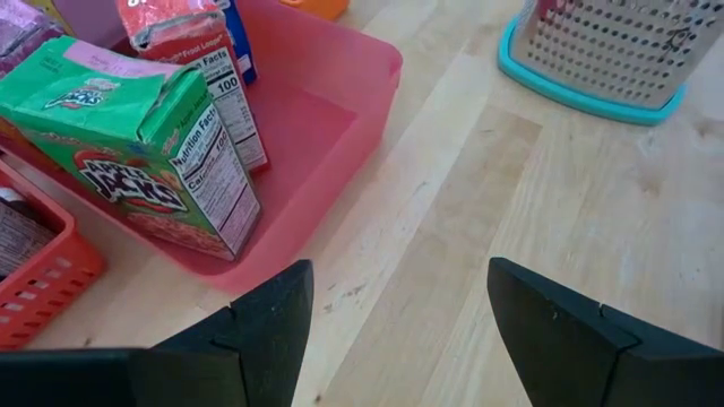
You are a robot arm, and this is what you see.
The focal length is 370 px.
- axial distance tip to the red food box at (194, 45): 8.4 centimeters
- claw tip to the green food box at (147, 143) distance: 10.1 centimeters
- the red food box at (194, 45) lateral side: Left
- tool-frame up/down offset to the red food box at (194, 45): Up by 6.8 centimeters
